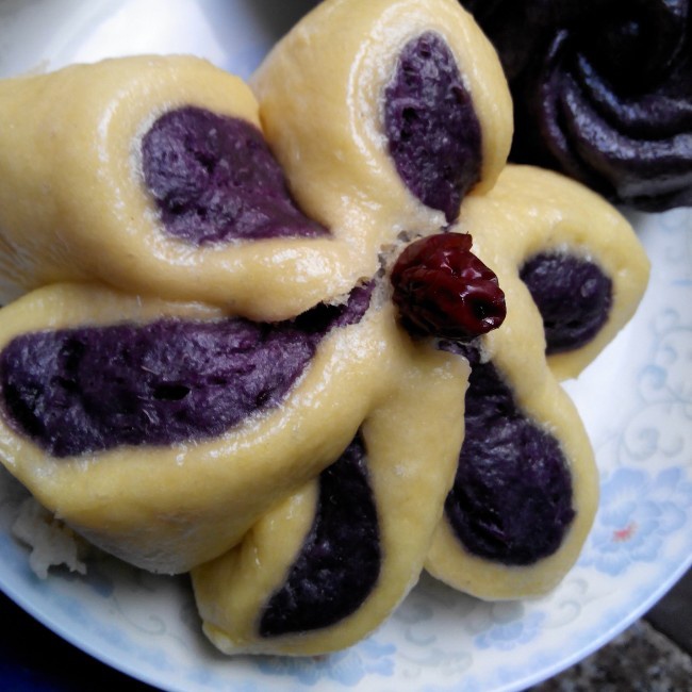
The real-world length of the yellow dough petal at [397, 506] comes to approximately 0.057 meters.
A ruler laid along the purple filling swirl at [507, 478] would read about 0.036 meters.
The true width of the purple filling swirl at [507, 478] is 0.019 meters.
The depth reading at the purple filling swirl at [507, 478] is 0.210 meters.
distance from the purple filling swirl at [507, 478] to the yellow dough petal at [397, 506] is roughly 0.020 meters
